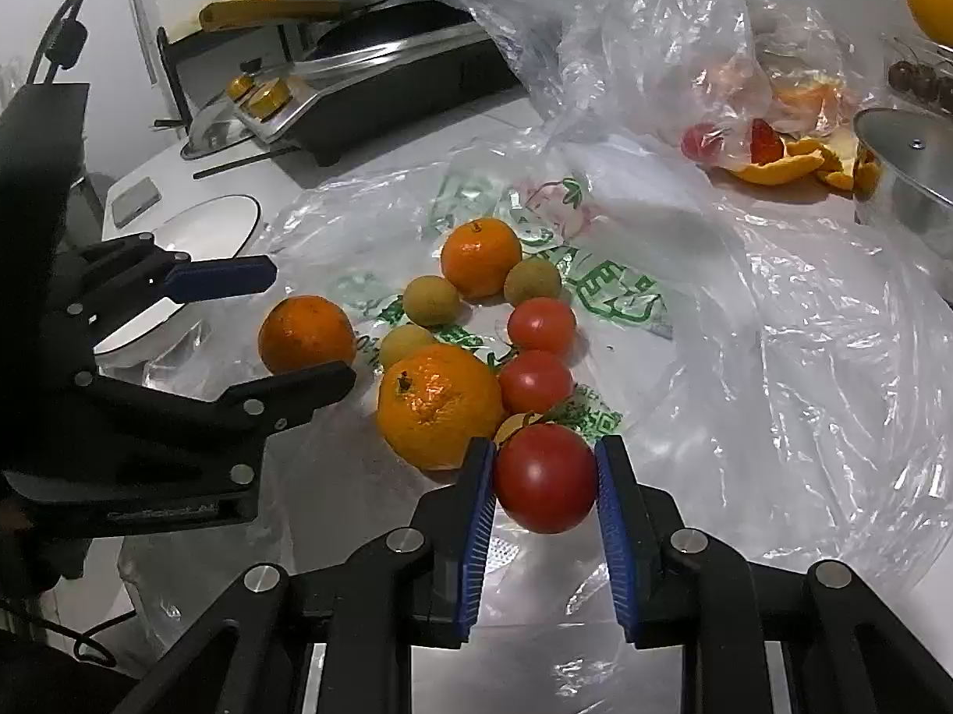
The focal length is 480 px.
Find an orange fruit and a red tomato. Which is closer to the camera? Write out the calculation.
Orange fruit: pixel (440, 399), depth: about 15.0 cm
Red tomato: pixel (543, 469), depth: about 10.7 cm
Compare the depths: 10.7 < 15.0
Closer to the camera: red tomato
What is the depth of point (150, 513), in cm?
9.1
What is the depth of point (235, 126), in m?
0.600
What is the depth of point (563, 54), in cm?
31.9
